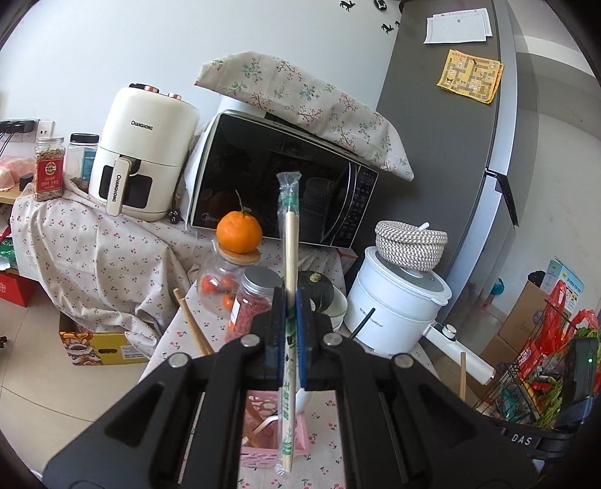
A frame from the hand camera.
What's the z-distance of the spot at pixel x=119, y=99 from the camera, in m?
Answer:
0.330 meters
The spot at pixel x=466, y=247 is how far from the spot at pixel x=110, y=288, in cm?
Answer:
91.2 centimeters
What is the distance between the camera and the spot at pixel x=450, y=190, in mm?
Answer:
559 millimeters
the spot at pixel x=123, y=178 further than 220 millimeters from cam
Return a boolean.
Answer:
True
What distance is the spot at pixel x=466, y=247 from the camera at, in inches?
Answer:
19.7 inches
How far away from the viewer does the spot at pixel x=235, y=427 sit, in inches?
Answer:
1.6 inches
